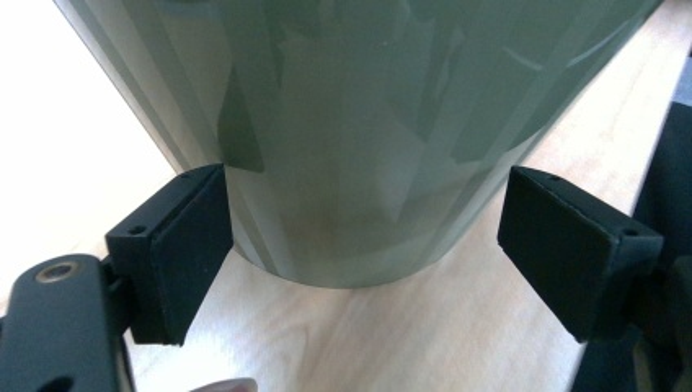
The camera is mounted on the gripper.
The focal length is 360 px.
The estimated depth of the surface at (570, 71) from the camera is 81 millimetres.
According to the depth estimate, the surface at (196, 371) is 144 millimetres from the camera.
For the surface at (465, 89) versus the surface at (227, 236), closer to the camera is the surface at (465, 89).
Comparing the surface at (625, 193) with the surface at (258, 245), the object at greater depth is the surface at (625, 193).
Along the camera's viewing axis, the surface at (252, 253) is 158 millimetres out.
